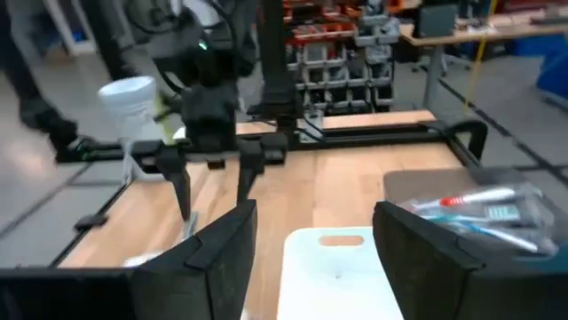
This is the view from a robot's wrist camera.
For the fingertips to meet the white tray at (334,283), what sideways, vertical and forward/back shift is required? Right: 0.057 metres, then down: 0.238 metres, then forward: 0.216 metres.
